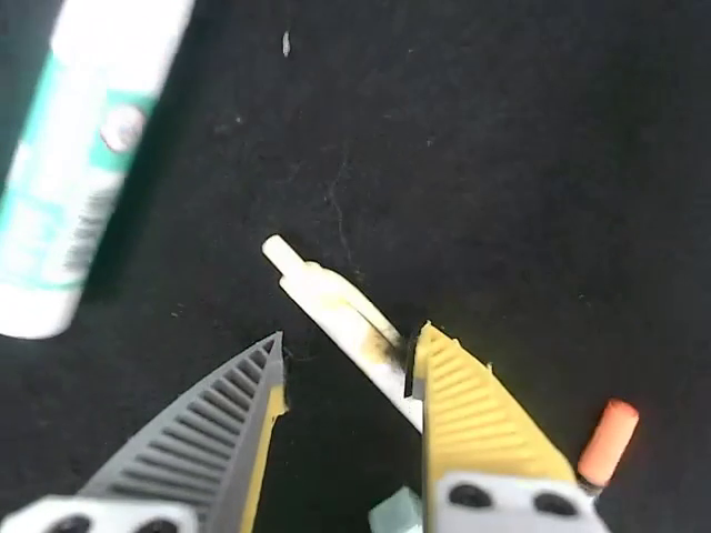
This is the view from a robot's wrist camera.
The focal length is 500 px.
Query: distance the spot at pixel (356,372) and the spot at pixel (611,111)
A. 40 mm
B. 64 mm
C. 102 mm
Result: C
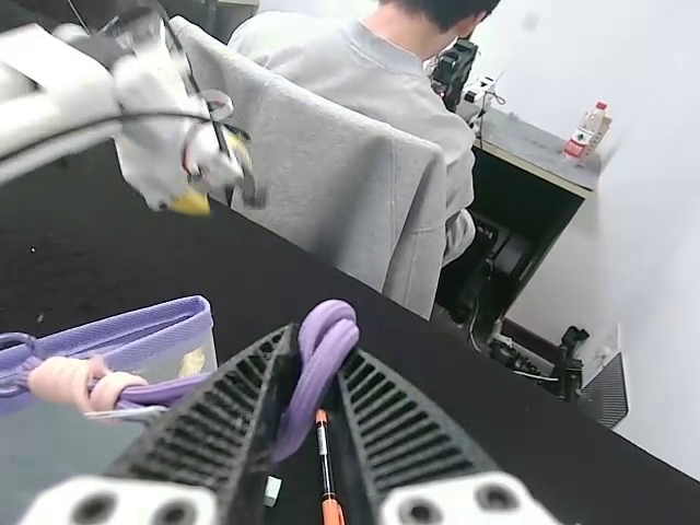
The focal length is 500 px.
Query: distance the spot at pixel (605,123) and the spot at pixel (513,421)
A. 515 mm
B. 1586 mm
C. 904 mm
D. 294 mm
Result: B
